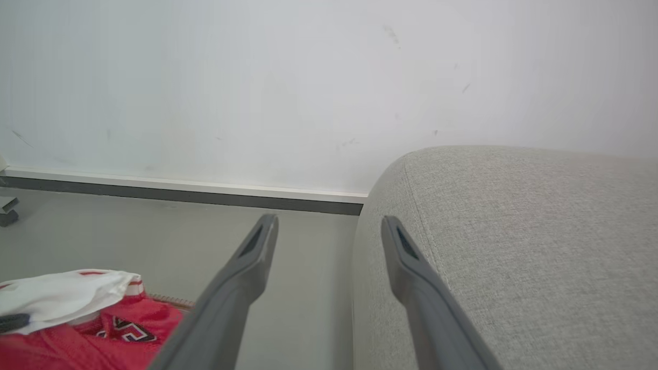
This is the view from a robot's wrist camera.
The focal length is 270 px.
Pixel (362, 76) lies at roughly 52.7 cm from the camera.
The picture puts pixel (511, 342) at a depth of 14.2 cm.
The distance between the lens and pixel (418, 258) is 8.3 cm.
